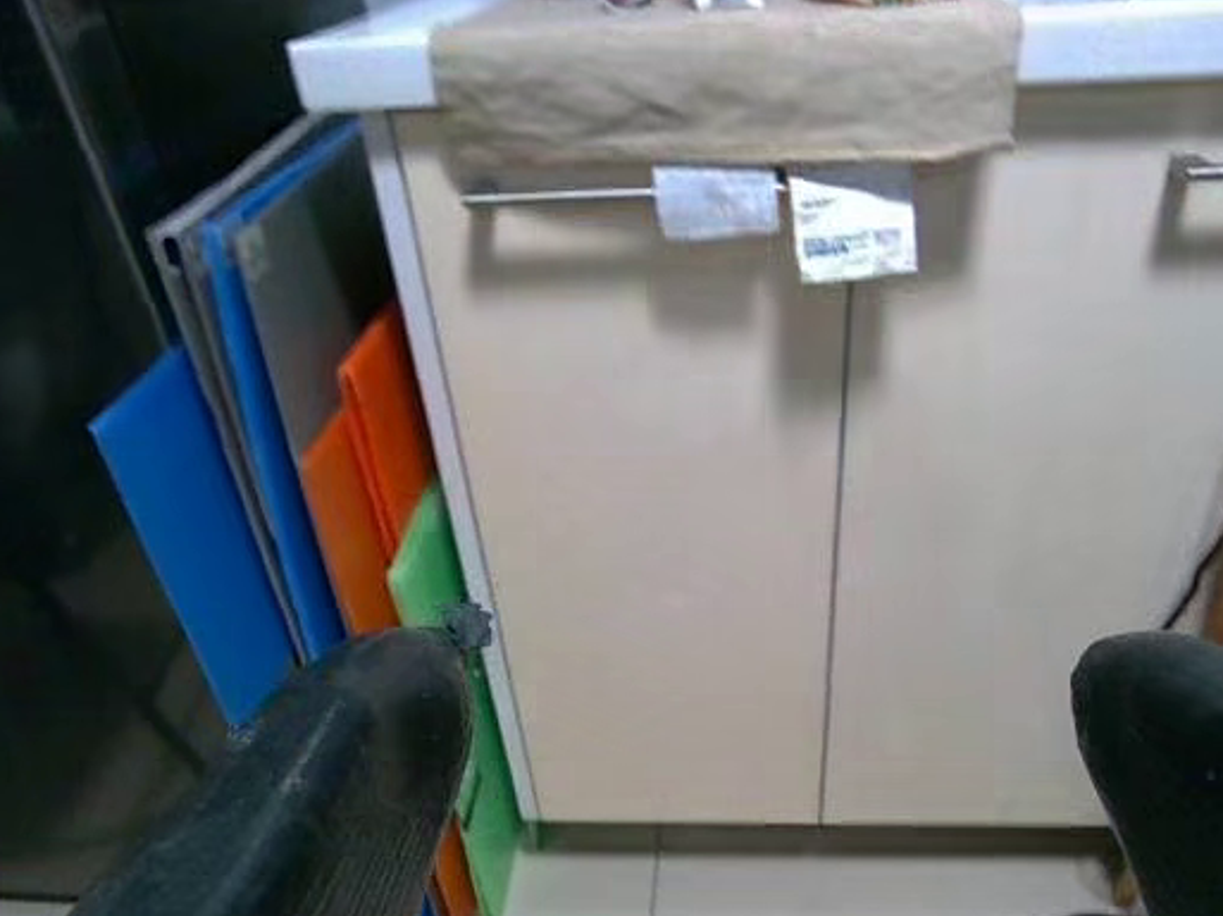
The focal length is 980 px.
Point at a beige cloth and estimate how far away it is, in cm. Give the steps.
Location: (542, 79)
Edges: (437, 82), (1014, 82)
Size in the image = 1014 - 437 = 577 px
Physical size ≈ 32.0 cm
Depth = focal length · physical size / size in the image = 980 · 32.0 / 577 = 54.4 cm
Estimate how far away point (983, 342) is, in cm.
63.7
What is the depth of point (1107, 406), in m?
0.657
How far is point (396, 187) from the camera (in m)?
0.600
